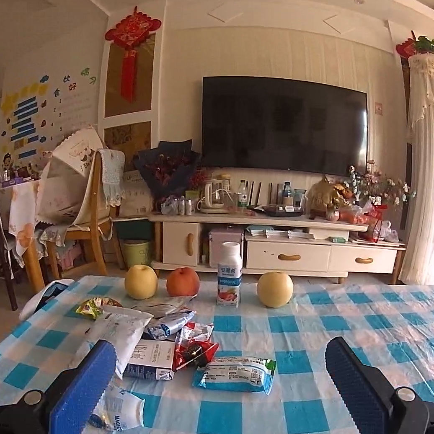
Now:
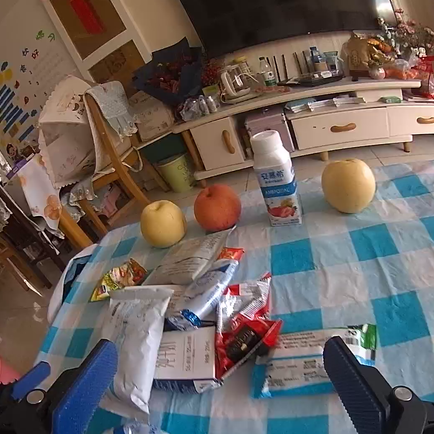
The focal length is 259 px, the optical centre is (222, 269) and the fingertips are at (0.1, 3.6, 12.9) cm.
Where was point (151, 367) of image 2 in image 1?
[130, 353]
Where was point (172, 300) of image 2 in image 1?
[151, 320]
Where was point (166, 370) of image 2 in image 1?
[138, 360]
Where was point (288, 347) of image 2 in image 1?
[219, 361]
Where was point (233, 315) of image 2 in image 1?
[188, 338]
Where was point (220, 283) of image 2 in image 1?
[185, 318]
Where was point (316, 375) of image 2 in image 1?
[236, 375]
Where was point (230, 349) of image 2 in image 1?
[184, 354]
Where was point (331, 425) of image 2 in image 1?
[244, 408]
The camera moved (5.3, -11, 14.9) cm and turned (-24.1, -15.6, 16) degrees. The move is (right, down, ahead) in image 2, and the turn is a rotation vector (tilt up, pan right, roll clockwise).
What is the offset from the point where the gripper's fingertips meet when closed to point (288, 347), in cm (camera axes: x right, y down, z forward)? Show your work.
Same point in image 1: (219, 361)
Lens distortion: small
With the camera's turn undone = (219, 361) rotated by (24.1, 15.6, -16) degrees = (300, 238)
Shift in y = 238 - 347 = -109 px
Pixels from centre = 238 - 269 = -31 px
Depth = (focal length * move down - pixels from centre * move ahead) / shift = (259 * (-11) - (-31) * 14.9) / (-109) = (-2849 - (-461.9)) / (-109) = -2387.1 / (-109) = 21.9 cm
Right of the camera ~ 5.9 cm
Down from the camera ~ 7.0 cm
From the fingertips = (right, down, depth) - fingertips = (5.9, 7.0, 21.9) - (0.1, 3.6, 12.9) = (5.8, 3.4, 9.0) cm
Is that point where the fingertips would close? no
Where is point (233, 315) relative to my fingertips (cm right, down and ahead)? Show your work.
Same point in image 1: (188, 338)
Lens distortion: small
With the camera's turn undone = (188, 338) rotated by (24.1, 15.6, -16) degrees = (264, 225)
Shift in y = 225 - 315 = -90 px
Pixels from centre = 225 - 269 = -44 px
Depth = (focal length * move down - pixels from centre * move ahead) / shift = (259 * (-11) - (-44) * 14.9) / (-90) = (-2849 - (-655.6)) / (-90) = -2193.4 / (-90) = 24.4 cm
Right of the camera = (x - centre x) * depth / focal length = (233 - 222) * 24.4 / 259 = 1.0 cm
Down from the camera = (y - centre y) * depth / focal length = (315 - 269) * 24.4 / 259 = 4.3 cm
From the fingertips = (right, down, depth) - fingertips = (1.0, 4.3, 24.4) - (0.1, 3.6, 12.9) = (0.9, 0.7, 11.5) cm
Is that point where the fingertips would close? no
